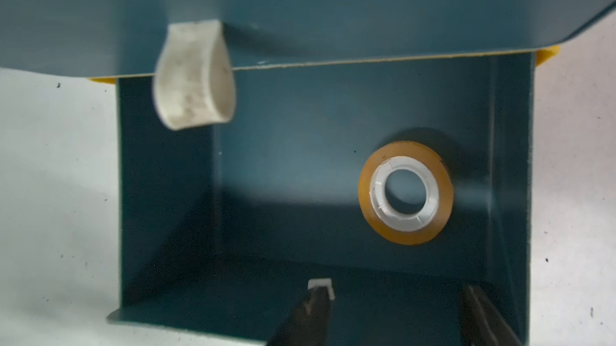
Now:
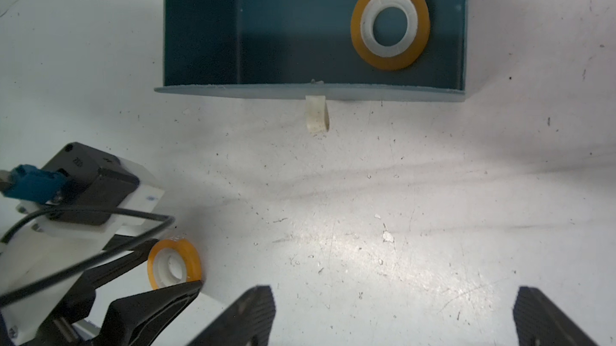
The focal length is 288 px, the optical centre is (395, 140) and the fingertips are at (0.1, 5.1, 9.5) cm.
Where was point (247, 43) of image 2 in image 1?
[227, 196]
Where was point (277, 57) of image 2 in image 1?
[265, 221]
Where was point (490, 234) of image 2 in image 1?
out of view
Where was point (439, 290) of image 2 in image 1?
out of view
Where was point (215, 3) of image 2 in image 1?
[186, 162]
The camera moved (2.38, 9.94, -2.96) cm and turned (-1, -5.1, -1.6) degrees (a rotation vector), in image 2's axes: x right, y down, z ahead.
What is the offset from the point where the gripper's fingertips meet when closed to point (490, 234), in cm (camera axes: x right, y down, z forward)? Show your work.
Same point in image 1: out of view, so can't triangulate
Depth ≈ 18.8 cm
Right of the camera ≈ 6.3 cm
Down from the camera ≈ 5.8 cm
From the fingertips = (right, down, depth) − fingertips = (6.3, 5.8, 18.8) − (0.1, 5.1, 9.5) = (6.2, 0.7, 9.3) cm
Between the fingers? no
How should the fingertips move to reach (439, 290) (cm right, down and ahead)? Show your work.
Same point in image 1: out of view, so can't triangulate
Depth ≈ 19.8 cm
Right of the camera ≈ 3.1 cm
Down from the camera ≈ 9.7 cm
From the fingertips = (right, down, depth) − fingertips = (3.1, 9.7, 19.8) − (0.1, 5.1, 9.5) = (3.0, 4.6, 10.3) cm
Between the fingers? no
